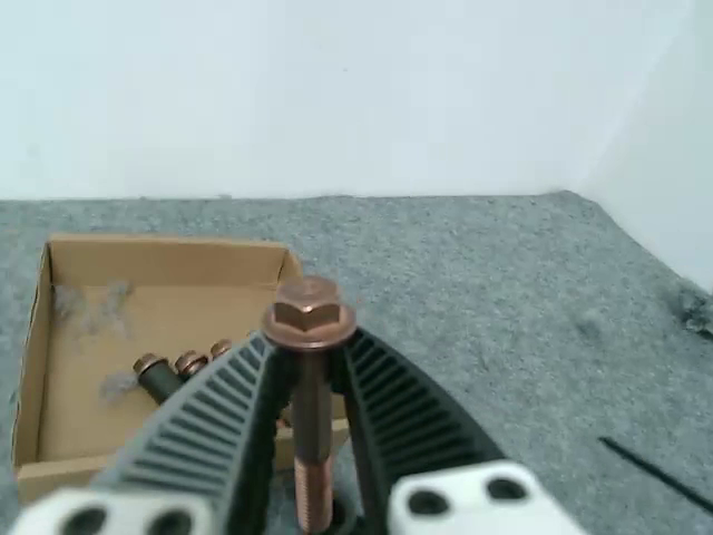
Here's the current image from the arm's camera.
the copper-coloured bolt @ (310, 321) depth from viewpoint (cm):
11.3
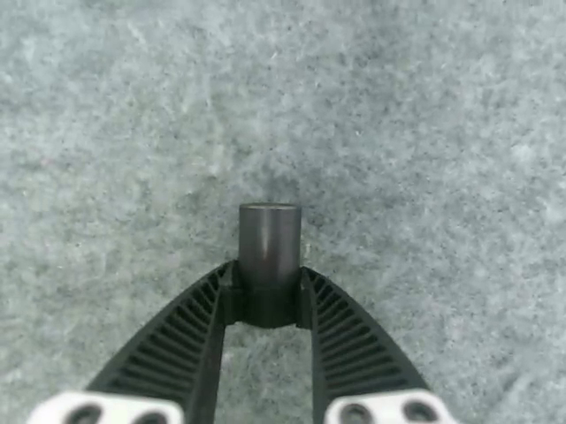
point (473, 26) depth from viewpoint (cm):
15.3
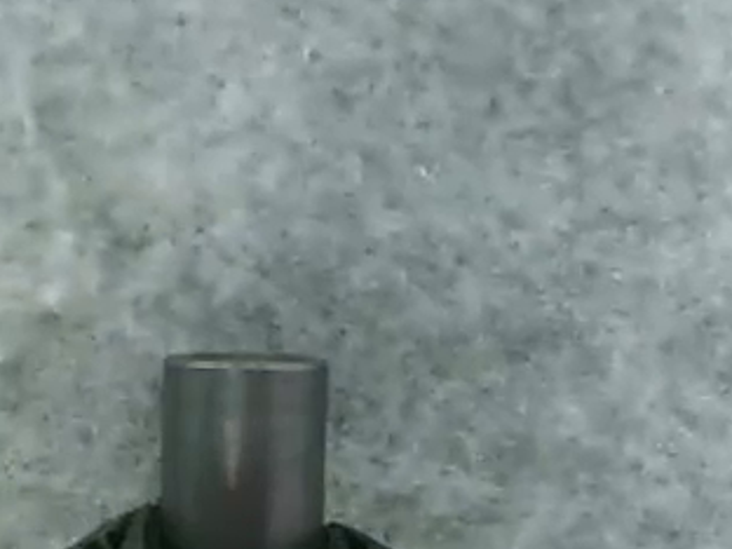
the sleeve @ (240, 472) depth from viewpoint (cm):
11.7
